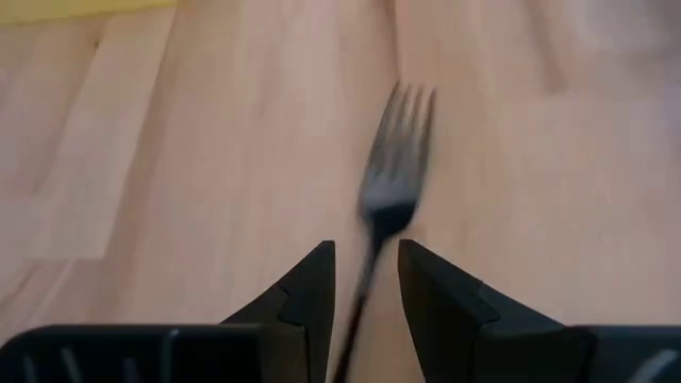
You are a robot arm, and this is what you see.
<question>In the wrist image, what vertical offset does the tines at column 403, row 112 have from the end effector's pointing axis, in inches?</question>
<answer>up by 1.3</answer>
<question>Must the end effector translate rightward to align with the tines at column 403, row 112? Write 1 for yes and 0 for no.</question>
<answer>1</answer>
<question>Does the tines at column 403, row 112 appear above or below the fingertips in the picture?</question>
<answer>above</answer>
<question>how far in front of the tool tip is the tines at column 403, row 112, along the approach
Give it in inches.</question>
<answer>3.1</answer>
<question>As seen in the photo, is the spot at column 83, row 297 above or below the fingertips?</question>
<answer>below</answer>
